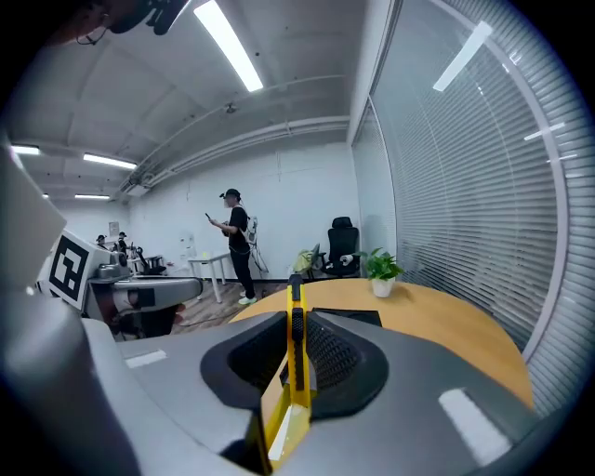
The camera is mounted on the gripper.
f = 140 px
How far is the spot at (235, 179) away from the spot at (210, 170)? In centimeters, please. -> 79.2 cm
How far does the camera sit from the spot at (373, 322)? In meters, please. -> 0.316 m
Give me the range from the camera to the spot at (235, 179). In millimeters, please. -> 2645 mm
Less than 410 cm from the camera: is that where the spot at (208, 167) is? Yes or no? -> yes
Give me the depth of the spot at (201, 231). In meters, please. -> 2.891 m
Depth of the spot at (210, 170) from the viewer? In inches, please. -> 107.1 in
